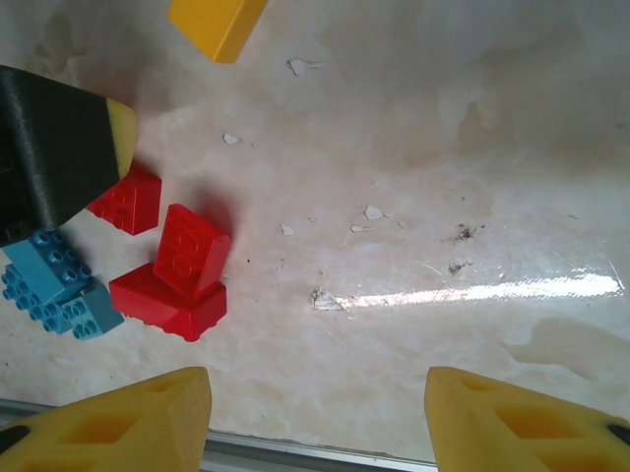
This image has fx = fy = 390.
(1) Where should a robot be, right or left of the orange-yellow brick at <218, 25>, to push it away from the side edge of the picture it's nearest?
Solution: Left.
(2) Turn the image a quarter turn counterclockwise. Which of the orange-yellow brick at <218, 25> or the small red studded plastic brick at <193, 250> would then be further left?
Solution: The orange-yellow brick.
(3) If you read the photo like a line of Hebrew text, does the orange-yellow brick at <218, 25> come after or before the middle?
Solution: After.
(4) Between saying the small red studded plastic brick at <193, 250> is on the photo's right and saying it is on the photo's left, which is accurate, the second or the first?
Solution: The second.
